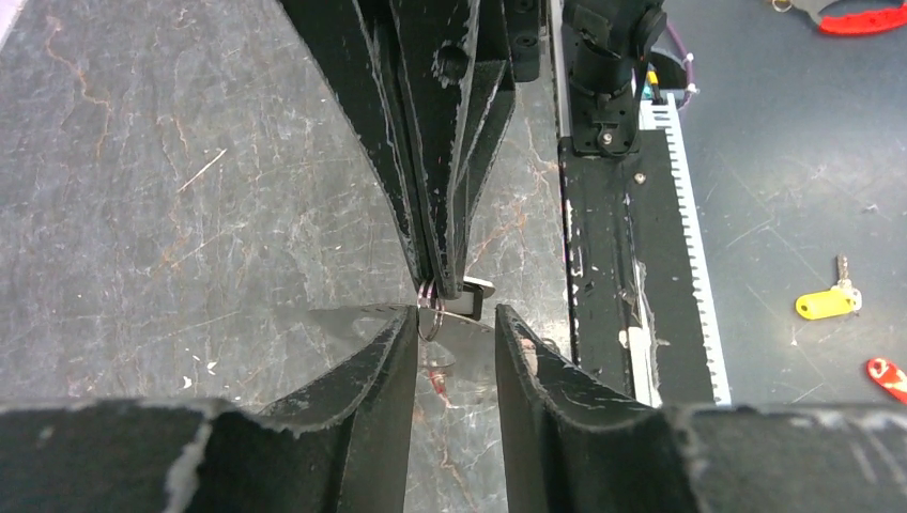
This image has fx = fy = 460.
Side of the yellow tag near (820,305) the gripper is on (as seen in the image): left
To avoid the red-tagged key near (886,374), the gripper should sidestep left.
